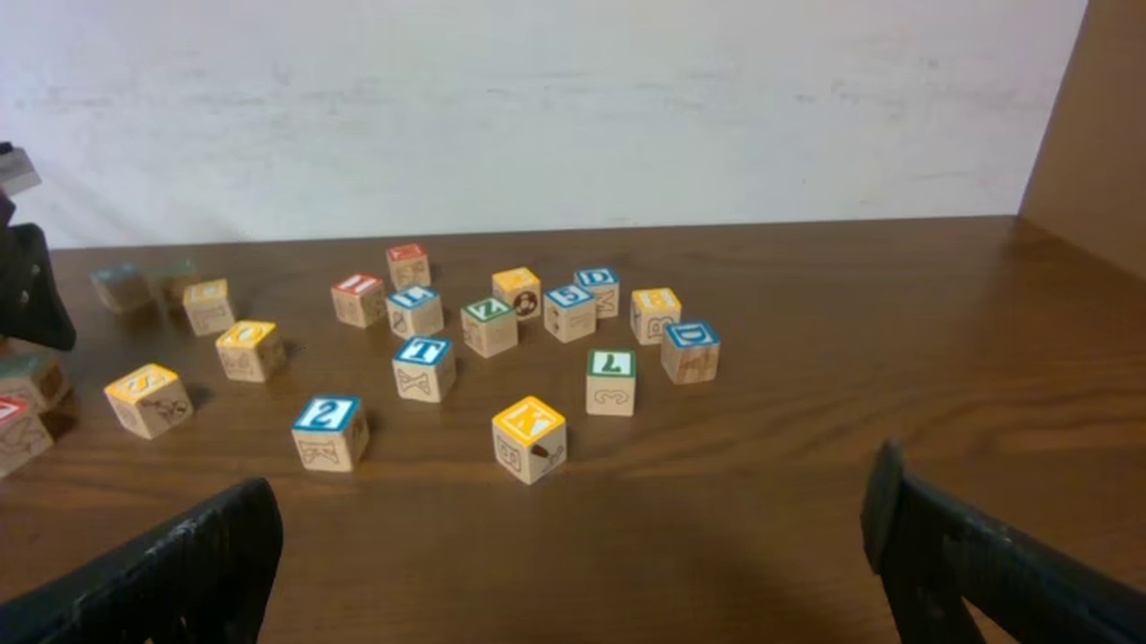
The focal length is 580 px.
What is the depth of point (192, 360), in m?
0.423
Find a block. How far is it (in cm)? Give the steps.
Location: (530, 448)
Edge pixels: (499, 459), (562, 418)
Apparent size = √((562 - 499)² + (459 - 418)²) = 75 px
Actual size ≈ 4.3 cm
Distance from the camera = focal length × actual size / apparent size = 580 × 4.3 / 75 = 33.3 cm
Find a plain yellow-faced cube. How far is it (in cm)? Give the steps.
Location: (654, 310)
Edge pixels: (656, 288), (656, 342)
Apparent size = 342 - 288 = 54 px
Actual size ≈ 4.0 cm
Distance from the camera = focal length × actual size / apparent size = 580 × 4.0 / 54 = 43.0 cm
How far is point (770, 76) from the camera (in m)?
0.559
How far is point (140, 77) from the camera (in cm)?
52.0
